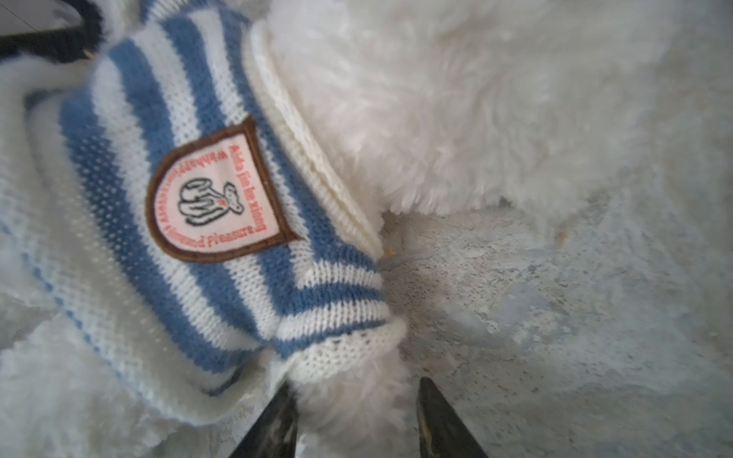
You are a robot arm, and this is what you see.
Measured from the camera, is point 246,60 farther than point 656,209? Answer yes or no. Answer: no
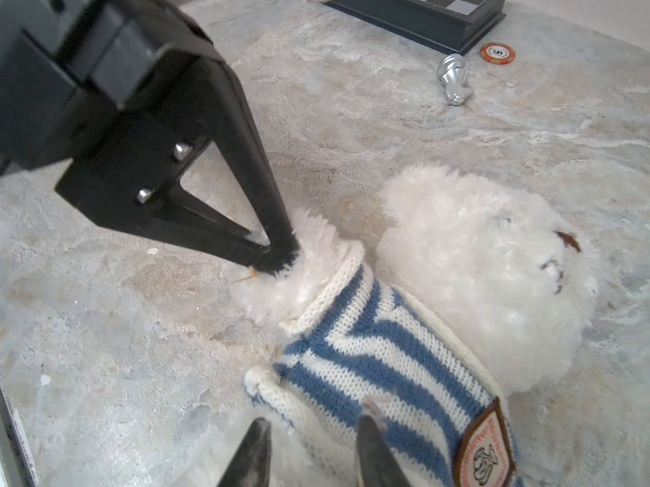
Measured from the camera, is point 389,23 farther than point 193,388? Answer yes or no. Answer: yes
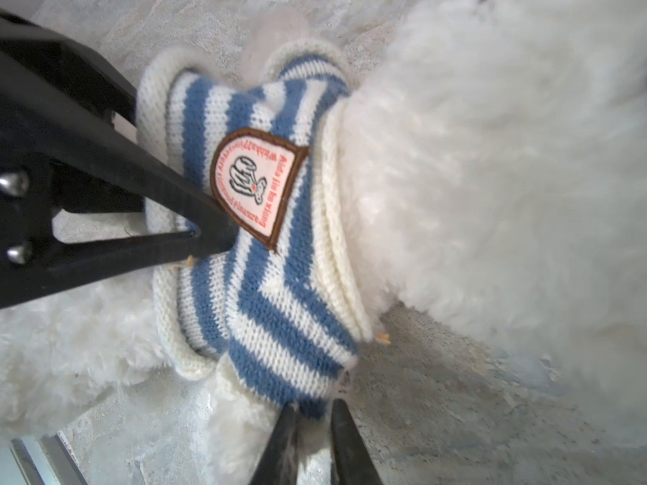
Measured from the camera, is point 147,407 farther than point 100,162? Answer yes or no. Answer: yes
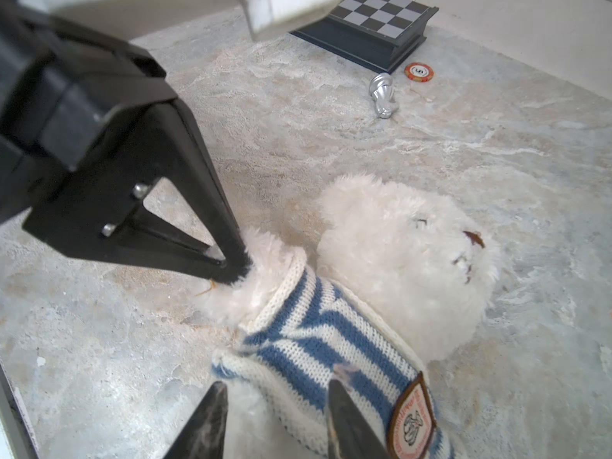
Measured from the camera, is point 514,264 farther than point 533,187? Answer yes or no. Answer: no
